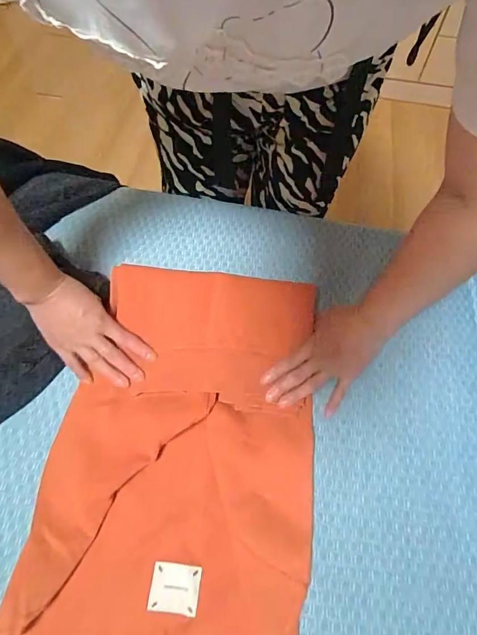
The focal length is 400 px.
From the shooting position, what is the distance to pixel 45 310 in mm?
493

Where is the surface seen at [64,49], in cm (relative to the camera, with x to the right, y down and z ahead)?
(-62.9, -97.8, 137.3)

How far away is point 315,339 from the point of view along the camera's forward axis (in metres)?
0.501

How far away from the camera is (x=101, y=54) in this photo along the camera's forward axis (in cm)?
143.2

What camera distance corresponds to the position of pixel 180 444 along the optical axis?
0.494 m

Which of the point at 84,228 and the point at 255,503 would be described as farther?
the point at 84,228

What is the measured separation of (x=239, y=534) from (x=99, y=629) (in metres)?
0.149

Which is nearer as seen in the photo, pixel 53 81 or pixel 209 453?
pixel 209 453

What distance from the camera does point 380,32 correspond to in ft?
0.696

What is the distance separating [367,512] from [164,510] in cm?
22.4

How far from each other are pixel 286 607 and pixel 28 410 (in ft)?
1.169

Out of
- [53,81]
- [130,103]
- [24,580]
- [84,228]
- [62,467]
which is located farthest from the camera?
[130,103]

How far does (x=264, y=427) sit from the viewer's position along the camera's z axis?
0.499 m

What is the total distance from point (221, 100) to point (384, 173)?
1087 mm

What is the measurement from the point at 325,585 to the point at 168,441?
0.221 meters

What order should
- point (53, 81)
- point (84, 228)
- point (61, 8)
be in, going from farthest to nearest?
1. point (53, 81)
2. point (84, 228)
3. point (61, 8)

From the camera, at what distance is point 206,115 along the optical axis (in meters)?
0.530

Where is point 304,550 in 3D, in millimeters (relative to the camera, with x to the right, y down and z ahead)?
(70, 233, 444)

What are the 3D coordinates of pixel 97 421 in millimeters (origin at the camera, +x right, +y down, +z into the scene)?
(-164, 117, 510)

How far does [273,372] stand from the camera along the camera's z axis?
0.508 metres

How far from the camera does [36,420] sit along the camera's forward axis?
1.708 feet

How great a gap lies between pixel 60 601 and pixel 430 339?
0.510m

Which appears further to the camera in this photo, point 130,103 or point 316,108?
point 130,103
